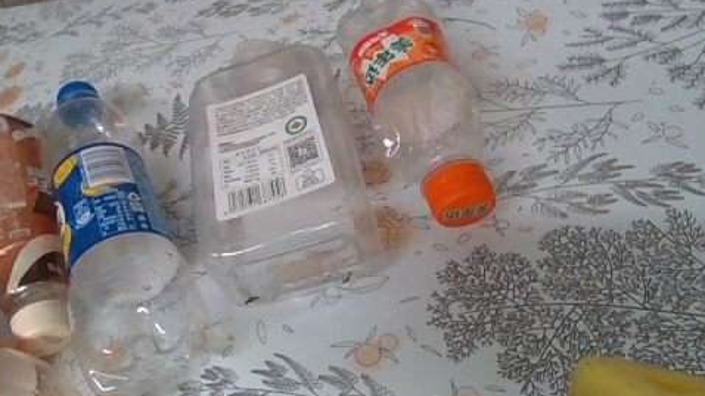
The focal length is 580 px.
The blue-labelled bottle @ 111,217 is fixed in place; which horizontal direction should the orange-capped bottle @ 412,90 be shifted to reach it? Return JSON.
=> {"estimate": "left"}
To get to the blue-labelled bottle @ 111,217, does the orange-capped bottle @ 412,90 need to travel up or down in the frame? Return JSON.
=> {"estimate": "down"}
